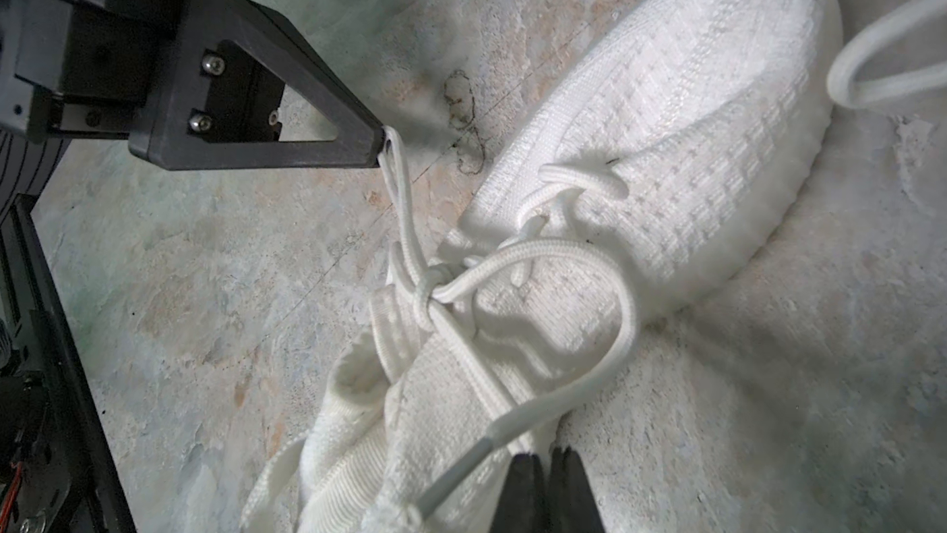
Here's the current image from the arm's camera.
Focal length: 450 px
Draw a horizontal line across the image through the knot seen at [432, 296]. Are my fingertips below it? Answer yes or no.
yes
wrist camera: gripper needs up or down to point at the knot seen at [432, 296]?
up
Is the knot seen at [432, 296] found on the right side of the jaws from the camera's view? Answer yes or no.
no
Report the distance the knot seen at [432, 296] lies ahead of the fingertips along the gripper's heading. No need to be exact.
approx. 0.04m
